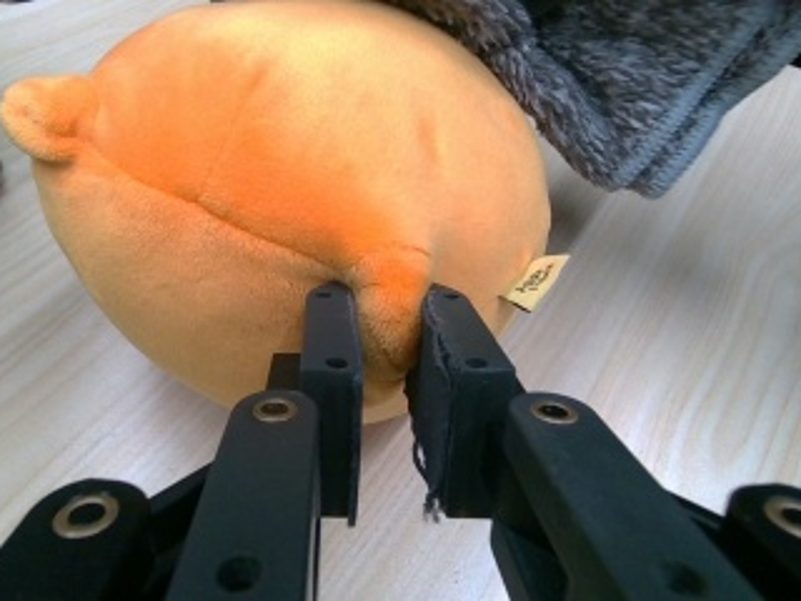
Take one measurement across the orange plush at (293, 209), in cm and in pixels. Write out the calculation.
True size: about 12.1 cm
Edge pixels: (96, 298), (519, 109)
Size in the image = sqrt((519 - 96)^2 + (298 - 109)^2) = 463 px
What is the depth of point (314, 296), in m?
0.098
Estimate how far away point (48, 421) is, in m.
0.175
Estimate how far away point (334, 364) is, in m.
0.079
